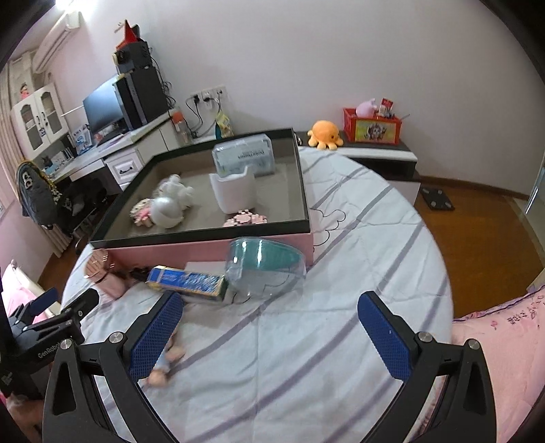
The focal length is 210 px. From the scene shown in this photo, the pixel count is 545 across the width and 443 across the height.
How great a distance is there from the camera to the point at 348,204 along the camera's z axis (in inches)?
9.97

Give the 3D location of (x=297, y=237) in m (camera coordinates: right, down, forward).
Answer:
(0.024, 0.003, 0.177)

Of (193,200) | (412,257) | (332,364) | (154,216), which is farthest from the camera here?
(193,200)

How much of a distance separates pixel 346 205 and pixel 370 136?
103.9cm

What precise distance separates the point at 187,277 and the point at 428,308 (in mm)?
224

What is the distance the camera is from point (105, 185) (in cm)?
177.7

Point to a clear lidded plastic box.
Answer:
(244, 155)

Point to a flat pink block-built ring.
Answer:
(244,218)

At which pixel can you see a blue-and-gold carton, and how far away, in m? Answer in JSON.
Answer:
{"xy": [187, 281], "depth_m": 0.173}

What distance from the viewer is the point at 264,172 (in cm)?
32.2

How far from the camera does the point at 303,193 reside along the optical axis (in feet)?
0.657

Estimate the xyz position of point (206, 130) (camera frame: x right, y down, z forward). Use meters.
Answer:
(-0.433, -0.724, 1.307)

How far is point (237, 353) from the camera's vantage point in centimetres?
15.4

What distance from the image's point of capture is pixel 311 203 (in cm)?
26.6

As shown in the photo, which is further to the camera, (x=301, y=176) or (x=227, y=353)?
(x=301, y=176)

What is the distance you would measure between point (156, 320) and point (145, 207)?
26.0 centimetres

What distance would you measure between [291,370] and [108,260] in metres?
0.224

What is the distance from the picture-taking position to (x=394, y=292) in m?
0.164

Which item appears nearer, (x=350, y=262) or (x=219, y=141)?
(x=350, y=262)

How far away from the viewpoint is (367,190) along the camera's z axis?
0.266 meters

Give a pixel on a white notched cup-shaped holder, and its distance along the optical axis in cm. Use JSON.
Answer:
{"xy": [232, 193], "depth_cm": 24.4}
